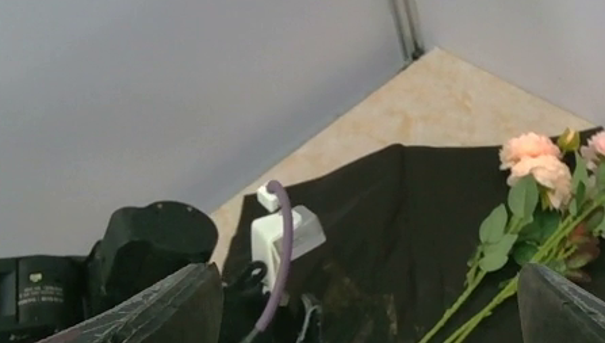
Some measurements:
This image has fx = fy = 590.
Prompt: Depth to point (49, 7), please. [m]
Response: It's about 0.680 metres away.

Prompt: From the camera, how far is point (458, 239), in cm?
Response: About 69.6 centimetres from the camera.

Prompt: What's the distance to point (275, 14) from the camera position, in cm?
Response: 83.9 centimetres or so.

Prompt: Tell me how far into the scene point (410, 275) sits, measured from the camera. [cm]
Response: Depth: 68.2 centimetres.

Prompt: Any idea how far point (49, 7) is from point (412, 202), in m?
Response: The distance is about 0.468 metres.

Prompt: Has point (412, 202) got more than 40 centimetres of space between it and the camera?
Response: yes

